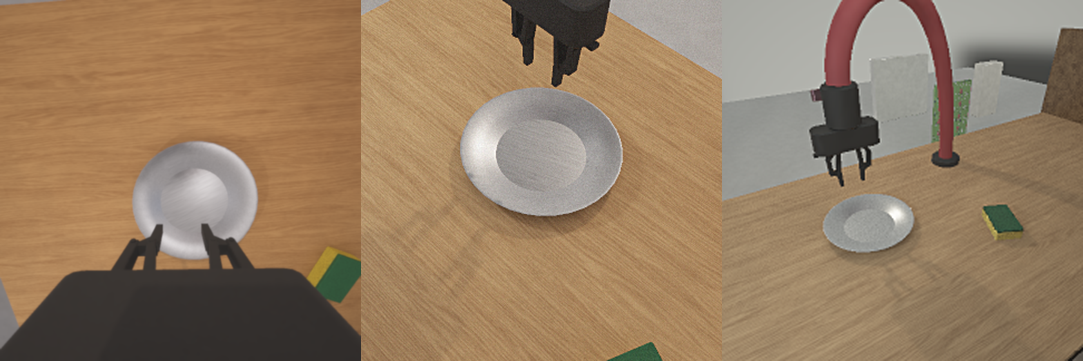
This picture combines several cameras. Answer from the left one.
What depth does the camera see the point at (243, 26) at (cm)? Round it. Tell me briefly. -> 23 centimetres or so.
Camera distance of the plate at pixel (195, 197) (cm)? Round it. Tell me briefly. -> About 28 centimetres from the camera.
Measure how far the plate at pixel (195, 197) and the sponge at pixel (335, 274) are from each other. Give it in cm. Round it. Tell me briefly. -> I get 29 centimetres.
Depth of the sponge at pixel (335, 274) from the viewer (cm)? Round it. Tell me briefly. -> About 29 centimetres.
